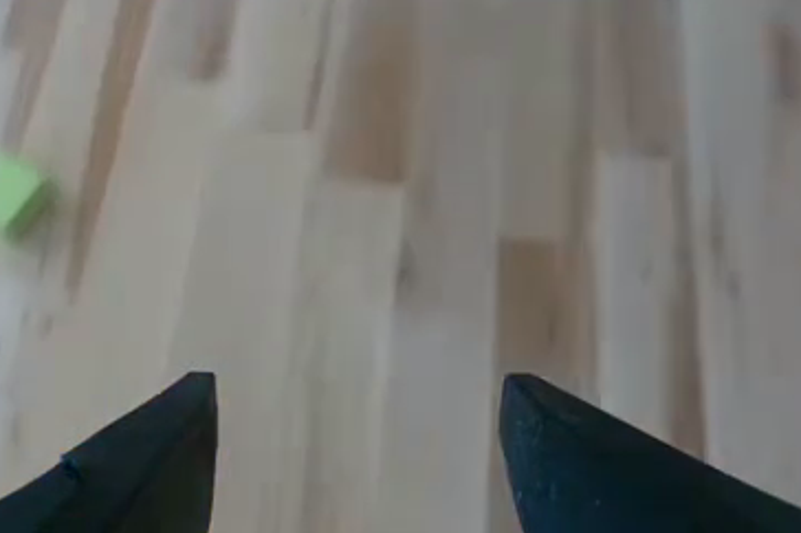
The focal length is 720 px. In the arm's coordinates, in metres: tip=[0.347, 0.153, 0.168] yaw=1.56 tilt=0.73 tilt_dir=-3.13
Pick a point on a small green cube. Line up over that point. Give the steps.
Small green cube: at (1, 201)
Going straight down, the gripper lands at: (344, 512)
Gap right in the image ≈ -0.148 m
Gap up in the image ≈ 0.127 m
Image right, in the arm's axes = (cos(yaw), sin(yaw)) = (cos(1.56), sin(1.56)) = (0.011, 1.000)
Image up, in the arm's axes = (-sin(yaw), cos(yaw)) = (-1.000, 0.011)
Move = gap right × image right + gap up × image up = -0.148 × (0.011, 1.000) + 0.127 × (-1.000, 0.011) = (-0.129, -0.147) m
Target = tip + move = (0.347, 0.153) + (-0.129, -0.147) = (0.218, 0.006) m
Length of the move = √((-0.129)² + (-0.147)²) = 0.196 m
Lined up already (within 0.02 m)? 0.196 ≥ 0.02, so no
